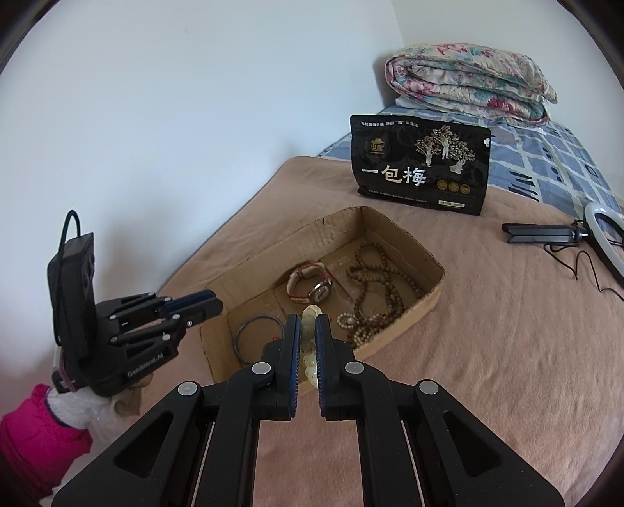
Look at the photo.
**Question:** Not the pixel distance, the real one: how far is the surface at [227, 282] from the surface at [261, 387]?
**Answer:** roughly 24.8 centimeters

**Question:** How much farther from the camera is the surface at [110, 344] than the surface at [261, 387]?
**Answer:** roughly 6.1 centimeters

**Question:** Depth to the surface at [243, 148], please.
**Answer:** roughly 48.1 centimeters

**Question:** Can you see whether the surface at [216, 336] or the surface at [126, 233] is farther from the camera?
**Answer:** the surface at [126, 233]

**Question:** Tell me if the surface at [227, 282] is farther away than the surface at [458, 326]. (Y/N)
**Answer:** Y

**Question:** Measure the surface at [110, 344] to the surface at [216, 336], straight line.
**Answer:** roughly 14.6 centimeters

